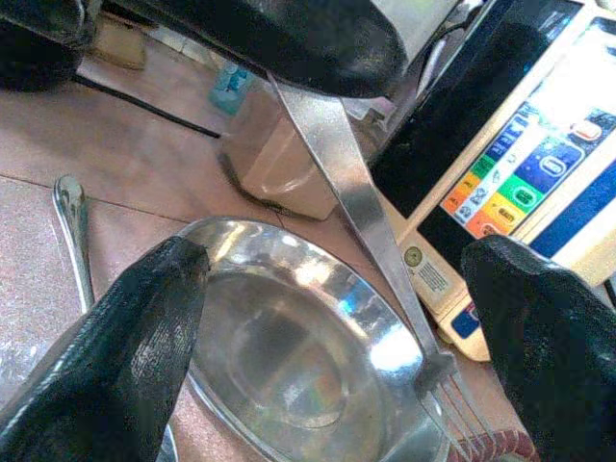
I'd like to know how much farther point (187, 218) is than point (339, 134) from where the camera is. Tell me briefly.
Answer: Around 17.5cm, I think.
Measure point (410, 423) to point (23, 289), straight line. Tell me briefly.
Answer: About 19.8cm apart.
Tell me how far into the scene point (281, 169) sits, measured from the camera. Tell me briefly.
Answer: 34.5cm or so.
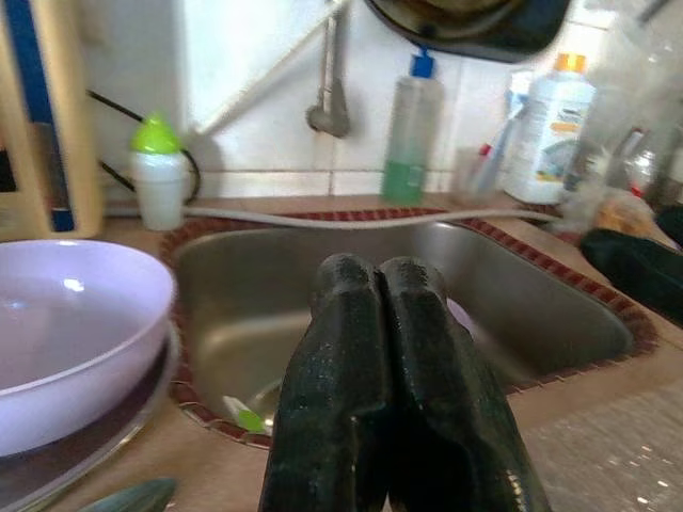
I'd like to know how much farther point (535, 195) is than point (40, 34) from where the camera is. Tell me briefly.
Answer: Around 40.4cm, I think.
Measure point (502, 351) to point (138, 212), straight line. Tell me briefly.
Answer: About 47.2cm apart.
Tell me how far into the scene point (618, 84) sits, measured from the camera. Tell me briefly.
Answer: 72.6cm or so.
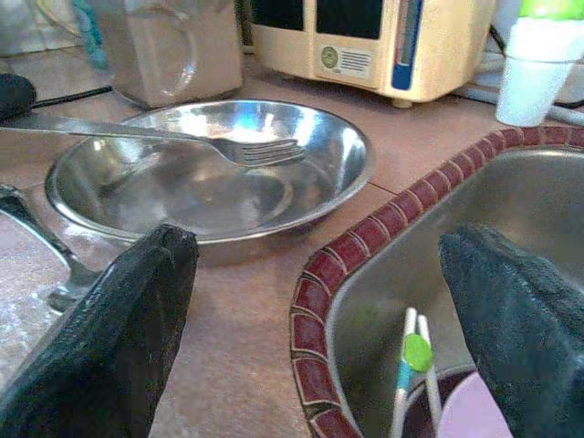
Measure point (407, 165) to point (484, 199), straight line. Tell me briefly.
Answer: About 8.4cm apart.
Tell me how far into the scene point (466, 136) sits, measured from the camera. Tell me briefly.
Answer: 30.3cm or so.
